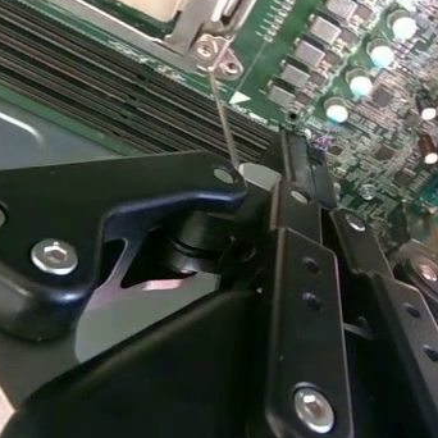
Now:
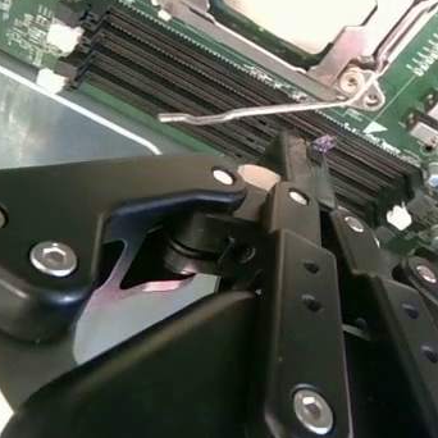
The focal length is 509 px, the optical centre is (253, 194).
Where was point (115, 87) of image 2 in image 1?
out of view
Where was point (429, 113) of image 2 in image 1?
[282, 76]
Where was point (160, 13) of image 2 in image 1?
out of view
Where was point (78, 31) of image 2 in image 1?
out of view
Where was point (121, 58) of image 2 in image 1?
out of view
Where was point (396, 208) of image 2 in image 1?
hidden
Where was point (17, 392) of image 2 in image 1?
on the gripper
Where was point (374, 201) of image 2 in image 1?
hidden
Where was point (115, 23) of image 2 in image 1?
out of view
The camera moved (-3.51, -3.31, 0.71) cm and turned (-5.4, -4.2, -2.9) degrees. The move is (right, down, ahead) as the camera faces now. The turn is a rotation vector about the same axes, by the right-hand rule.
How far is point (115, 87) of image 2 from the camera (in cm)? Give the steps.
Same point in image 1: out of view, so can't triangulate
Depth by eye ≈ 20.1 cm
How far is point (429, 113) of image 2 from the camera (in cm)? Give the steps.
Same point in image 1: (282, 76)
Lens distortion: small
With the camera's turn undone = (282, 76) rotated by (5.4, 4.2, 2.9) degrees = (328, 26)
Shift in x = 328 - 429 = -101 px
Pixels from centre = 328 - 253 = 75 px
Depth = (focal length * move right - pixels from centre * move ahead) / shift = (509 * (-3.51) - 75 * 0.71) / (-101) = (-1786.59 - 53.25) / (-101) = -1839.84 / (-101) = 18.2 cm
